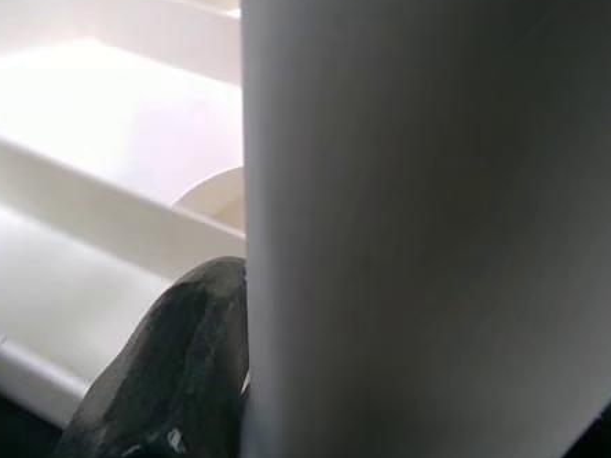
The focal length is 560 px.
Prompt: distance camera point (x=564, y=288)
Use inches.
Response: It's 2.1 in away.

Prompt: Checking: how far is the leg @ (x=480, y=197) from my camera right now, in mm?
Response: 48 mm.

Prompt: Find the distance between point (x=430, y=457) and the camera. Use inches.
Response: The depth is 2.2 in.

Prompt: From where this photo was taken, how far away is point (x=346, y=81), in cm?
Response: 4.7 cm from the camera.

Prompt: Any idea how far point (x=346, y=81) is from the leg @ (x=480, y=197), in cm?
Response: It's about 1.5 cm.

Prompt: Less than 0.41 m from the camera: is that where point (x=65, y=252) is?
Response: Yes

